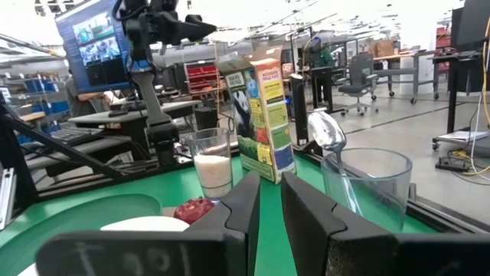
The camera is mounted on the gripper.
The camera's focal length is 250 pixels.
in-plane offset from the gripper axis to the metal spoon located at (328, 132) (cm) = right by 9.0, down by 4.4
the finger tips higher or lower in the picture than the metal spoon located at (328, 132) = lower
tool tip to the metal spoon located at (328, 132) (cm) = 22.2
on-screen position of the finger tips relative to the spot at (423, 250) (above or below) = above
